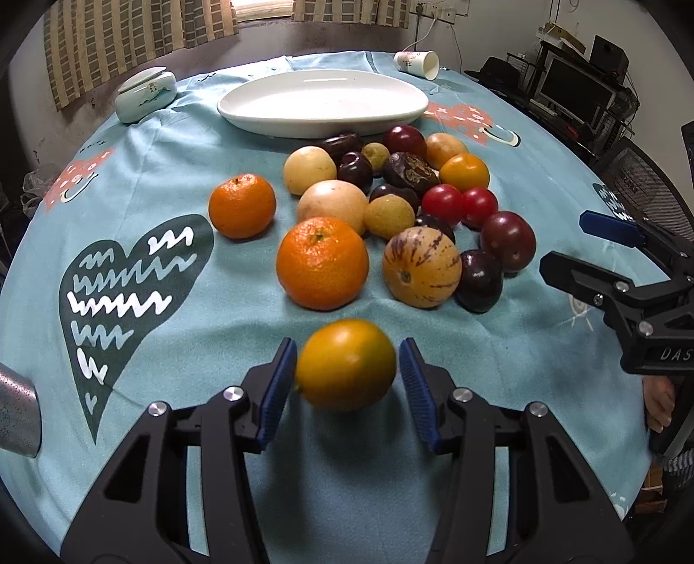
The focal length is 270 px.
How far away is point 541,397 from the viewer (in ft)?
0.358

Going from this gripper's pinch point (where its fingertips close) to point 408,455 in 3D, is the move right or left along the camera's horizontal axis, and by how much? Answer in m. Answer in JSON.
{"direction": "right", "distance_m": 0.027}

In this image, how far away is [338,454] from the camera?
0.313ft

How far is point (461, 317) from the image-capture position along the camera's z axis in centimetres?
13.2

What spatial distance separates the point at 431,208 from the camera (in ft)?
0.541

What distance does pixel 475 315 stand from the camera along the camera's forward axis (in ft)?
0.456

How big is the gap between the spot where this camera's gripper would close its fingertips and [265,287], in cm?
5.4

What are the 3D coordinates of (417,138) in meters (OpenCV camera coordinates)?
(0.061, -0.118, 0.202)

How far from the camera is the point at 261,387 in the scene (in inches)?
3.08

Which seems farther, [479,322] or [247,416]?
[479,322]

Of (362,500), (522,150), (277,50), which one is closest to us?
(362,500)

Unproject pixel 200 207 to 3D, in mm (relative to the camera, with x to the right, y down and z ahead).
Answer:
(-114, -52, 180)

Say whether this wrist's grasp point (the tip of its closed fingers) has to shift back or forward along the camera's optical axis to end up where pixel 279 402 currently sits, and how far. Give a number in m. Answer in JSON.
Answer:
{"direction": "back", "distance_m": 0.050}

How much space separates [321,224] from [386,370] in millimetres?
73

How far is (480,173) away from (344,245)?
0.460ft

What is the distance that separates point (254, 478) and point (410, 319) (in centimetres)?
10.8

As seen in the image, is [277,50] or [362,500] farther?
[277,50]

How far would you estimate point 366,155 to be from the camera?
0.199 meters

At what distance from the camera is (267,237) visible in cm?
16.6

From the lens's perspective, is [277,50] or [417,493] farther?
[277,50]

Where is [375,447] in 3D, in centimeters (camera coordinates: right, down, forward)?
(1.3, 7.5, 9.8)

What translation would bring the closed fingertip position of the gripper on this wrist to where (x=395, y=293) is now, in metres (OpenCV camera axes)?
(0.025, -0.025, 0.005)

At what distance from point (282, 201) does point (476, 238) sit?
14.5 cm

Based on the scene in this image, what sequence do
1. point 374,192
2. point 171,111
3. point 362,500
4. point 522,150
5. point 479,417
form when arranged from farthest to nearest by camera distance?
point 171,111, point 522,150, point 374,192, point 362,500, point 479,417

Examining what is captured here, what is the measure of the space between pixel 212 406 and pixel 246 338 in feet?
0.196

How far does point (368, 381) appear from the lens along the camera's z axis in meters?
0.090

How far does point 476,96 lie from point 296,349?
0.548 metres
